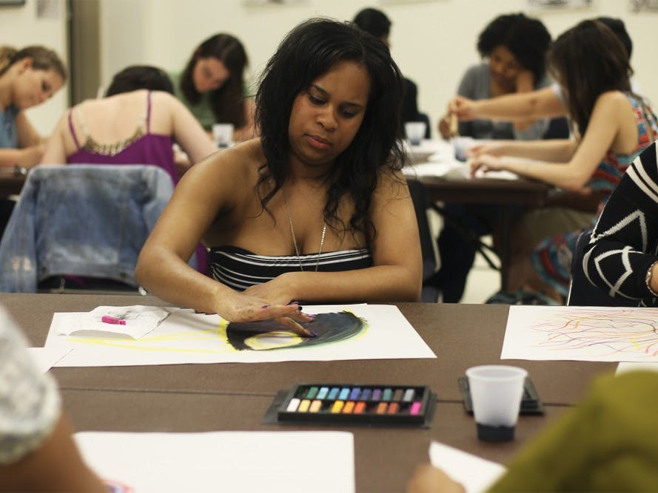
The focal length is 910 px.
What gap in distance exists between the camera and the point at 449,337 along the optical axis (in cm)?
151

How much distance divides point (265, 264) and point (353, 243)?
21 centimetres

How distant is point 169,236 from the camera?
6.04 ft

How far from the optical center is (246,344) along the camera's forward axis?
147 centimetres

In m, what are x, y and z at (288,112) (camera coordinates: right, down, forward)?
(-0.09, -0.29, 1.97)

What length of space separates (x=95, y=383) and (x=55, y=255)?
1.58m

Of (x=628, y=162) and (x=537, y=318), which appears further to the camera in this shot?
(x=628, y=162)

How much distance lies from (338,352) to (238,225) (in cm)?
66

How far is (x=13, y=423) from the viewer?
1.94 ft

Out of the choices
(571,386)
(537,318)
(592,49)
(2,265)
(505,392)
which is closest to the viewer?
(505,392)

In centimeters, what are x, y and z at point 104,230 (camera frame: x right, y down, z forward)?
(-69, -5, 278)

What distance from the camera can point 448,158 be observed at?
4.37m

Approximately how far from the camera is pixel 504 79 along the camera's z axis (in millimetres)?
5064

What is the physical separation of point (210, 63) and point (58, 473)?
440 centimetres

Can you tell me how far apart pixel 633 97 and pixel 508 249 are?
0.85 metres

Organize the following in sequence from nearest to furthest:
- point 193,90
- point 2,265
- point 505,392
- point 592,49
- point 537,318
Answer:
1. point 505,392
2. point 537,318
3. point 2,265
4. point 592,49
5. point 193,90

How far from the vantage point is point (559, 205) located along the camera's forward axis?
3771mm

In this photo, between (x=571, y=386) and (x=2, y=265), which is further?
(x=2, y=265)

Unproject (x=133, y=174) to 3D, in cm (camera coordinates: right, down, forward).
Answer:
(-59, -22, 275)

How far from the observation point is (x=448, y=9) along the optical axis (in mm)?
6614

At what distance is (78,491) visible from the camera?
0.68 meters

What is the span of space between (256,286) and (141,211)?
3.79 ft

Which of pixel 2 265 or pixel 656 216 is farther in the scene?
pixel 2 265
